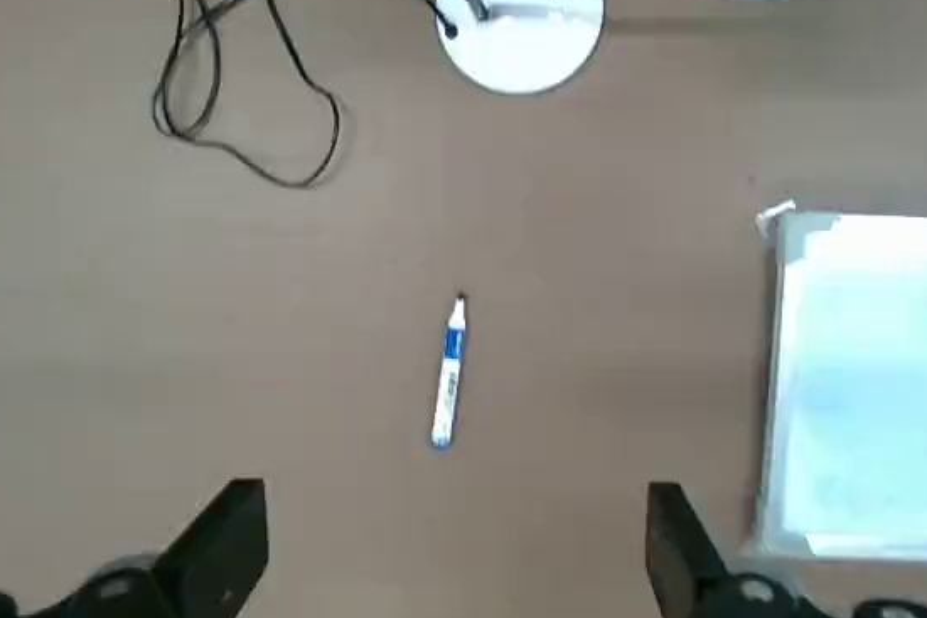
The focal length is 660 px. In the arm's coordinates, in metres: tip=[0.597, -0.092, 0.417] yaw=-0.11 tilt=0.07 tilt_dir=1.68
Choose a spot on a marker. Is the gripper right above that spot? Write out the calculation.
Marker: pixel (455, 325)
Going straight down, the gripper lands at: (501, 312)
Error right in the picture ≈ -0.039 m
Error up in the picture ≈ -0.010 m
Picture right, in the arm's axes = (cos(yaw), sin(yaw)) = (cos(-0.11), sin(-0.11)) = (0.994, -0.110)
Picture up, in the arm's axes = (-sin(yaw), cos(yaw)) = (0.110, 0.994)
Move = error right * picture right + error up * picture up = -0.039 * (0.994, -0.110) + (-0.010) * (0.110, 0.994) = (-0.040, -0.006) m
Goal = tip + move = (0.597, -0.092) + (-0.040, -0.006) = (0.557, -0.098) m
Length of the move = sqrt((-0.040)^2 + (-0.006)^2) = 0.040 m
Lined up (within 0.02 m)? 0.040 >= 0.02, so no
